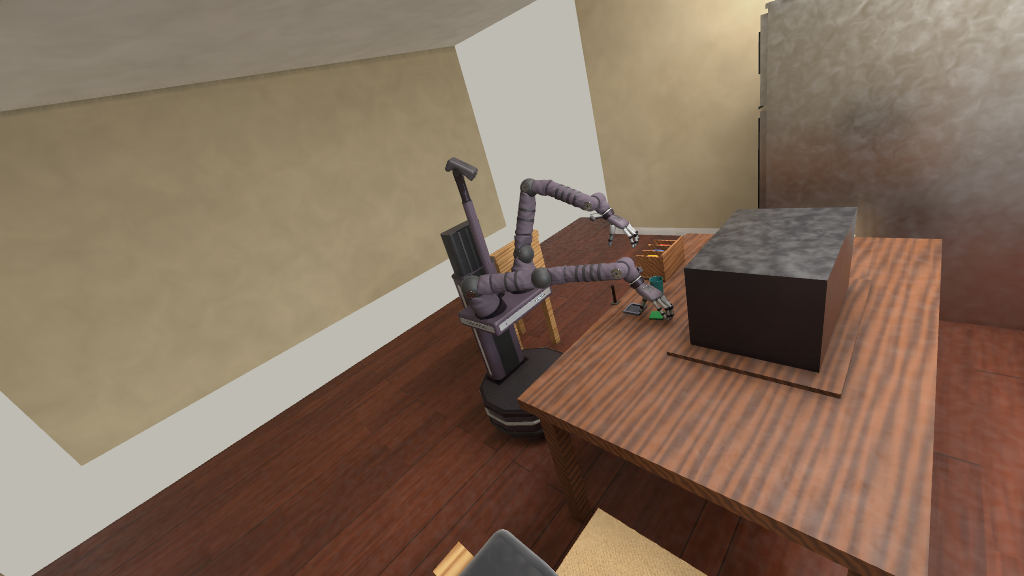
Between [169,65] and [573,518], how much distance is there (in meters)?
4.127

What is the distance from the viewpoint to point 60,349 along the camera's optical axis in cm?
312.0

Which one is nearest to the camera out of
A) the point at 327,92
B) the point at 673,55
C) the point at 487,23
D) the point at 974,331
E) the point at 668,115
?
the point at 974,331

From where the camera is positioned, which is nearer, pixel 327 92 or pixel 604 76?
pixel 604 76

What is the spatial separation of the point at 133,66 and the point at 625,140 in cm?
414.2

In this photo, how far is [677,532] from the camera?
62.12 inches

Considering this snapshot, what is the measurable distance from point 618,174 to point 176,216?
174.71 inches

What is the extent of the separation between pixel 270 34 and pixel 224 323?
271.7 centimetres

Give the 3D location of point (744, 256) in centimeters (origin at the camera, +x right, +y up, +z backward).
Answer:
(76.4, 10.4, -124.9)

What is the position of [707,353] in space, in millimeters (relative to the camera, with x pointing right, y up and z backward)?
(699, -234, -1358)

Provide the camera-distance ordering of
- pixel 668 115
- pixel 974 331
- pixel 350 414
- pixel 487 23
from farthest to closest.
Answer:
pixel 487 23 → pixel 668 115 → pixel 350 414 → pixel 974 331

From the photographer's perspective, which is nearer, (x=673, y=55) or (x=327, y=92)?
(x=673, y=55)

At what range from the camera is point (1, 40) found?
6.200 feet

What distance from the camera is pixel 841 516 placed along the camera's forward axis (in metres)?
0.830

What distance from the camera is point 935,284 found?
1.383m

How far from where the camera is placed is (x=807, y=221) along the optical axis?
1347 millimetres

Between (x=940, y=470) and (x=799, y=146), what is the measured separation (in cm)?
172.1

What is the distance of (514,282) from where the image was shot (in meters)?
1.759

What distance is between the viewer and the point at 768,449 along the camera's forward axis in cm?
100.7

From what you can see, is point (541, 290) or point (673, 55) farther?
point (673, 55)

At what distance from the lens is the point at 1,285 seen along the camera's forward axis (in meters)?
2.875

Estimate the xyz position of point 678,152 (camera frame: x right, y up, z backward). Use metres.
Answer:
(1.655, 1.347, -3.777)

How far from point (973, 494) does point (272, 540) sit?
3169mm
